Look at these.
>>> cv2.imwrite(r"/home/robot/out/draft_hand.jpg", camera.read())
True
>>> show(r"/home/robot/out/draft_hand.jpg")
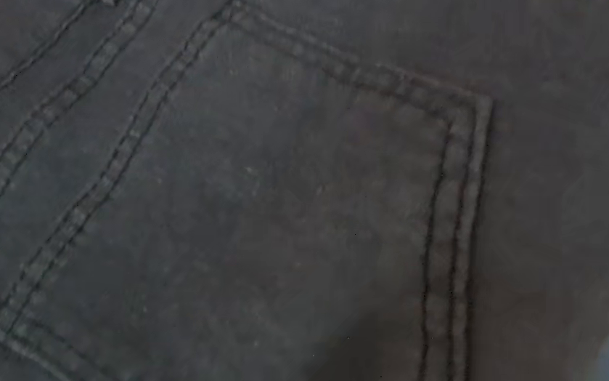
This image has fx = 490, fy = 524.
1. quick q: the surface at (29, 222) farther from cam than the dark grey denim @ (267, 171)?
yes
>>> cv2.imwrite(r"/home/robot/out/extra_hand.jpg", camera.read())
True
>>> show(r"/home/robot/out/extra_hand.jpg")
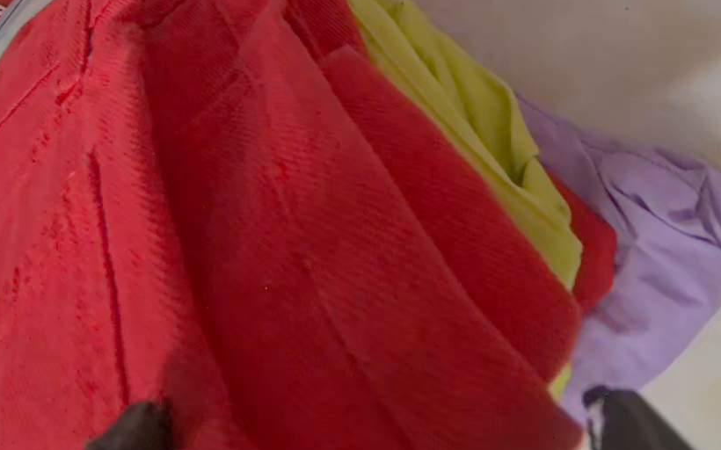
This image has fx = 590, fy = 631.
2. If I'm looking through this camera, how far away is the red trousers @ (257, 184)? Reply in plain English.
12.4 centimeters, roughly.
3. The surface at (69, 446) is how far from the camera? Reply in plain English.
The camera is 13.9 centimeters from the surface at (69, 446).
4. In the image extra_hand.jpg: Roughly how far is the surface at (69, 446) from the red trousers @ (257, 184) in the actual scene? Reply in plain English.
About 6.8 centimeters.
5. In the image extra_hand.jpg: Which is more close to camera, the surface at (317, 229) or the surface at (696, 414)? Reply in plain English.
Closer: the surface at (317, 229)
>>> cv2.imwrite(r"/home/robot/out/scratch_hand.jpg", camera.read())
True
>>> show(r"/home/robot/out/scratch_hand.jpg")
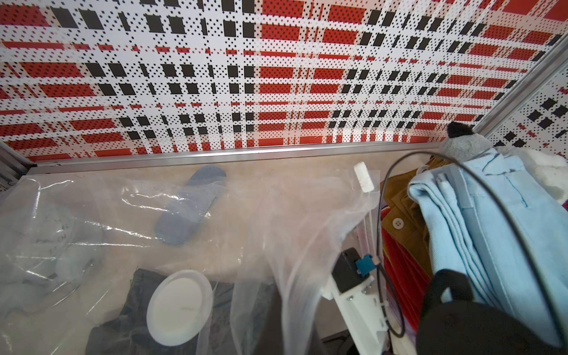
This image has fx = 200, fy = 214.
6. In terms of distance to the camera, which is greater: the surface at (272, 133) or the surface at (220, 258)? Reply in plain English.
Farther: the surface at (272, 133)
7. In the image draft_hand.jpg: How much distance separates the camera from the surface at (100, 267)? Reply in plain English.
It's roughly 15.6 centimeters from the lens.
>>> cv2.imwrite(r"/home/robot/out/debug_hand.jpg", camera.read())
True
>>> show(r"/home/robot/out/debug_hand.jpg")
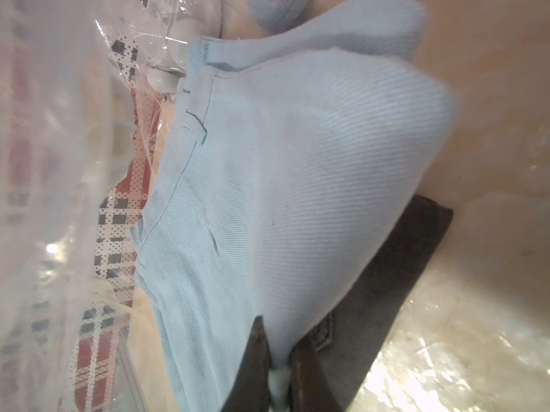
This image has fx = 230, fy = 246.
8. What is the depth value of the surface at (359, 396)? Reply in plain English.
14.2 centimeters.
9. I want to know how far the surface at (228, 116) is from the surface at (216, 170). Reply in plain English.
About 3.9 centimeters apart.
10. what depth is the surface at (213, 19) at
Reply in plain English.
It's roughly 26.3 centimeters from the lens.
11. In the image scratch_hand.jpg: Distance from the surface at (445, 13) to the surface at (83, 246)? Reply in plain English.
Close to 72.0 centimeters.
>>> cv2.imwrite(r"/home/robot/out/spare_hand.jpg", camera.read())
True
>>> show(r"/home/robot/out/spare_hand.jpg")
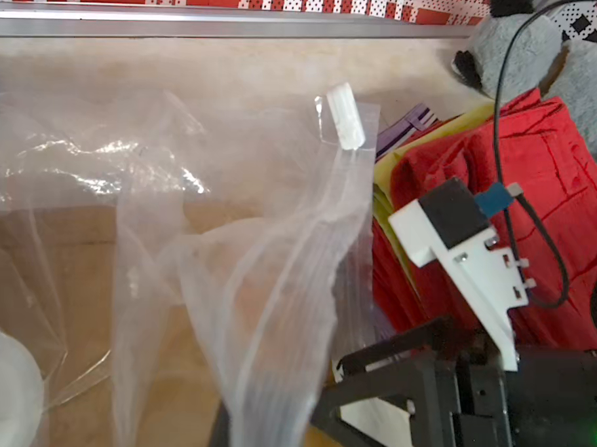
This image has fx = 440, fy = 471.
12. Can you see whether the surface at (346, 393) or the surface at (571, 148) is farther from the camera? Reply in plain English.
The surface at (571, 148) is further away.
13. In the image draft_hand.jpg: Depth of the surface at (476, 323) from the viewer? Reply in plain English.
Roughly 9.0 centimeters.
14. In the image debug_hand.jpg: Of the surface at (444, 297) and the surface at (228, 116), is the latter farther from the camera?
yes
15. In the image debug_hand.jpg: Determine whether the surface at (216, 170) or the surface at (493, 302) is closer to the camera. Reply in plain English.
The surface at (493, 302), I think.
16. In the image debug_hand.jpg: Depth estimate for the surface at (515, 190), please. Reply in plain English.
Maybe 9.8 centimeters.
